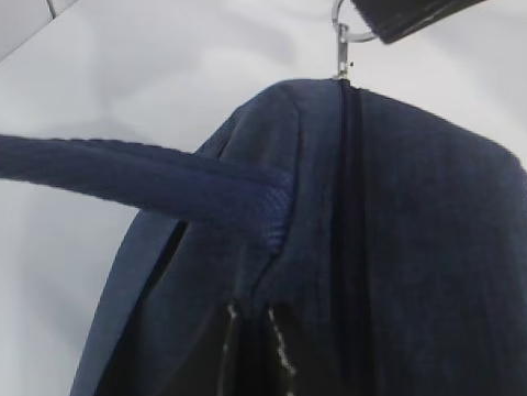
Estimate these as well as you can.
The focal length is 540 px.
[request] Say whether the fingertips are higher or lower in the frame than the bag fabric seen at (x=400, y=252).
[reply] Lower
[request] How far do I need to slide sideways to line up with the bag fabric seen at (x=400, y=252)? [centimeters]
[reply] Right: 3.6 centimeters
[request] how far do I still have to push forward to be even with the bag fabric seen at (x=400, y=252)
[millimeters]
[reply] Approx. 17 millimeters
